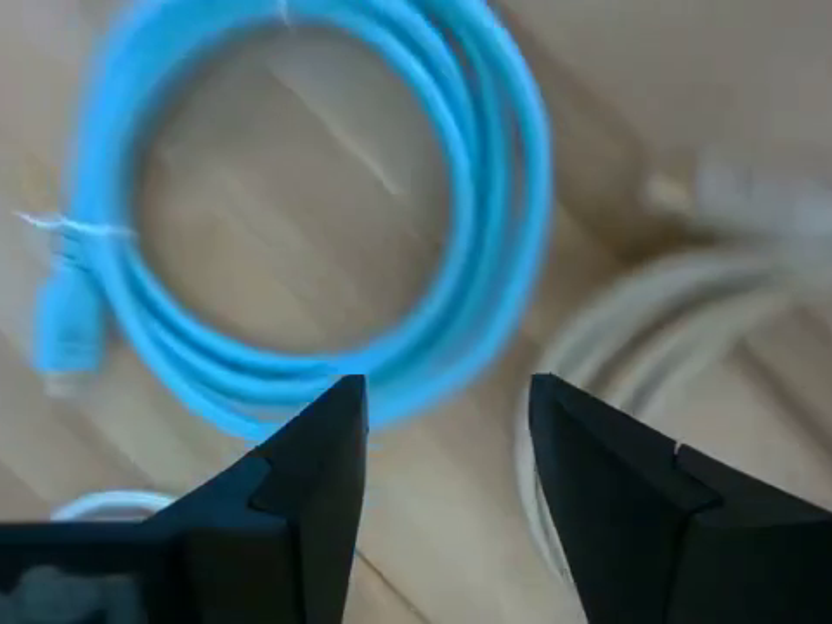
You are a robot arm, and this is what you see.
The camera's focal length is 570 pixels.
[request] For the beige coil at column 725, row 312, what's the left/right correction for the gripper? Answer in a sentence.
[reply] The left-right offset of the beige coil at column 725, row 312 with respect to the end effector is 7.6 centimeters to the right.
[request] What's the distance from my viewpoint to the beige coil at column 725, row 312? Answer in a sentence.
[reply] Relative to the camera, the beige coil at column 725, row 312 sits at a depth of 15.3 centimeters.
